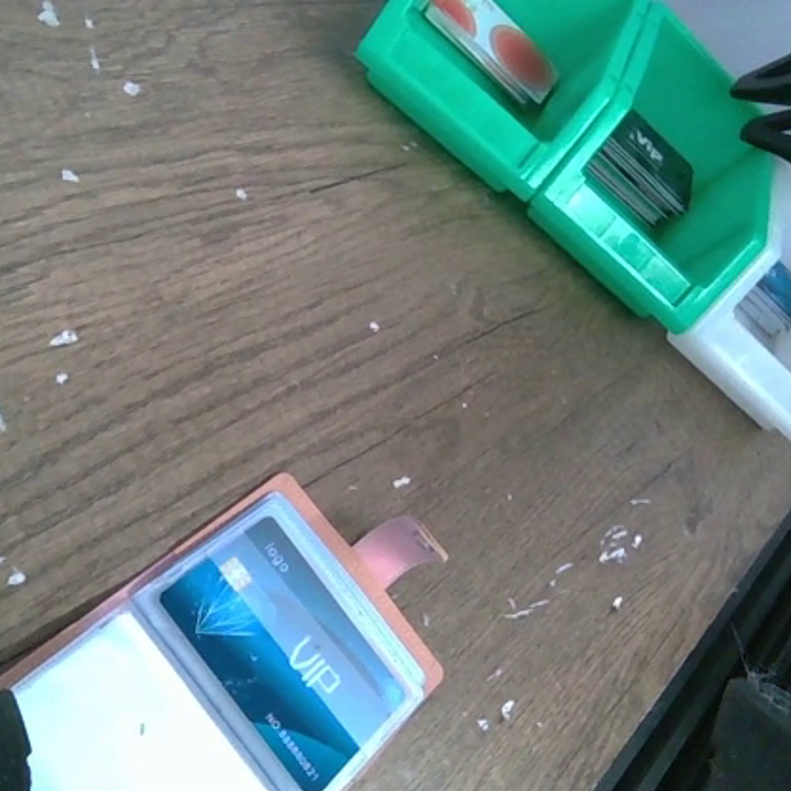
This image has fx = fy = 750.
1. To hide the blue credit card located at <251, 606>, which half of the photo should you cover, the right or left?
A) right
B) left
B
2. Rotating the image by a full turn, which half holds the blue credit card located at <251, 606>, right or left?
A) left
B) right
A
